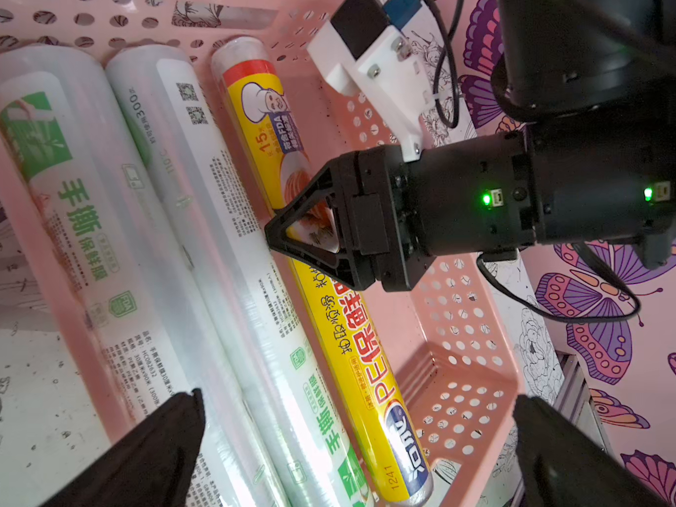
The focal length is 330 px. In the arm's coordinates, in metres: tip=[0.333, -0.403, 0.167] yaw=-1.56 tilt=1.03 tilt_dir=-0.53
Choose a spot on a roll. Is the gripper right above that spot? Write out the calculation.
Roll: at (182, 147)
Where the gripper would land: (228, 389)
Error right in the picture ~ -0.042 m
Error up in the picture ~ 0.116 m
Picture right, in the arm's axes = (cos(yaw), sin(yaw)) = (cos(-1.56), sin(-1.56)) = (0.011, -1.000)
Picture up, in the arm's axes = (-sin(yaw), cos(yaw)) = (1.000, 0.011)
Move = error right * picture right + error up * picture up = -0.042 * (0.011, -1.000) + 0.116 * (1.000, 0.011) = (0.116, 0.043) m
New position = tip + move = (0.333, -0.403) + (0.116, 0.043) = (0.449, -0.360) m
Length of the move = sqrt(0.116**2 + 0.043**2) = 0.124 m
Lined up (within 0.02 m)? 0.124 >= 0.02, so no
